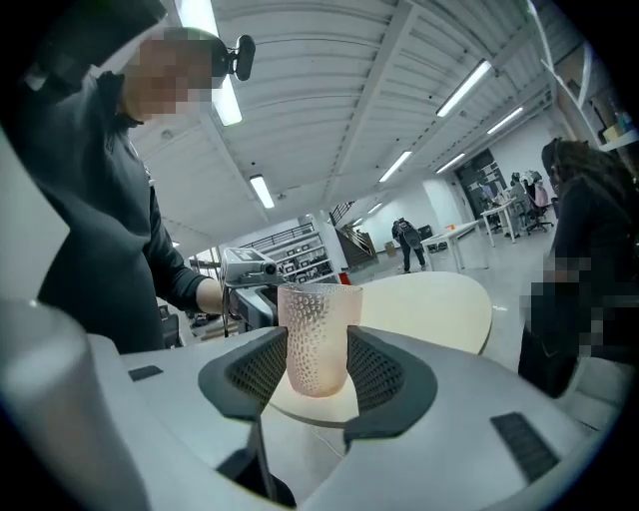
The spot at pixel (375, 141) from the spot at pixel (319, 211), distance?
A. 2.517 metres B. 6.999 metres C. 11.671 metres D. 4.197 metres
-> A. 2.517 metres
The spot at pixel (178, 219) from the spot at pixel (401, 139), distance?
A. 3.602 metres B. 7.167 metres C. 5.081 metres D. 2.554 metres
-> C. 5.081 metres
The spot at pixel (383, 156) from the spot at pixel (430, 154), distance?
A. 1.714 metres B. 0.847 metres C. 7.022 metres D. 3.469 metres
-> A. 1.714 metres
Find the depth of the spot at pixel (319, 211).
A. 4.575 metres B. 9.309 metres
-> A. 4.575 metres
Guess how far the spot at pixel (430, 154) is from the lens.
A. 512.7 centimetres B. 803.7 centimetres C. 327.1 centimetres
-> C. 327.1 centimetres
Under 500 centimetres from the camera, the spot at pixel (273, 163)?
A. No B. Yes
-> B. Yes
